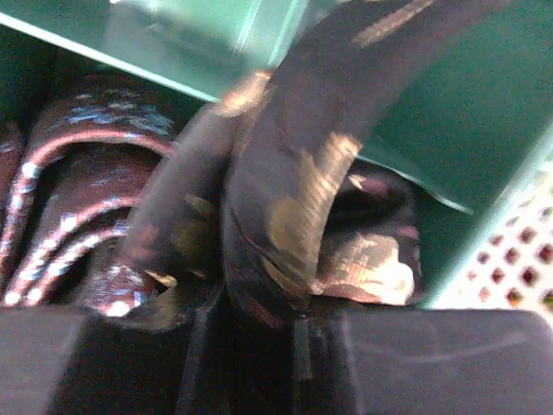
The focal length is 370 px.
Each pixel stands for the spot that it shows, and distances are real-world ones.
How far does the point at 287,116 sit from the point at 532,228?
124 mm

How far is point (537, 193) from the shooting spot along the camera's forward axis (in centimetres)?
14.8

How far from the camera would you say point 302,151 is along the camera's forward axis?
73mm

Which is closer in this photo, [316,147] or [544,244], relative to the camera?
[316,147]

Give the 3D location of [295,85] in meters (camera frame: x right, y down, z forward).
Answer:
(0.004, -0.025, 0.074)

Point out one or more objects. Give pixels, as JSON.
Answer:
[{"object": "dark tie", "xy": [288, 191]}, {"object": "green tray", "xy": [463, 115]}, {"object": "coiled reddish tie", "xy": [57, 209]}]

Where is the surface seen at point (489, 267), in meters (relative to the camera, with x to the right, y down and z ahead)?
(0.093, 0.026, 0.162)

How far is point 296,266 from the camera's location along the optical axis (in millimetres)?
78

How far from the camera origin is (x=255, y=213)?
77 mm

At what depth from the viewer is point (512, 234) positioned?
15.4 centimetres

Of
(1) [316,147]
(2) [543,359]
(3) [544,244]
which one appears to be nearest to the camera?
(2) [543,359]

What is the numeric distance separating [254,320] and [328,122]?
44 millimetres

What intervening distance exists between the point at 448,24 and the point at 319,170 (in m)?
0.036

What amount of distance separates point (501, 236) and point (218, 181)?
13.5 cm

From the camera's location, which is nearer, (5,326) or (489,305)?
(5,326)

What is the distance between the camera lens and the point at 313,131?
72 mm

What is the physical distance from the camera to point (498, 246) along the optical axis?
0.160 meters

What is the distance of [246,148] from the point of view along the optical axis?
77mm
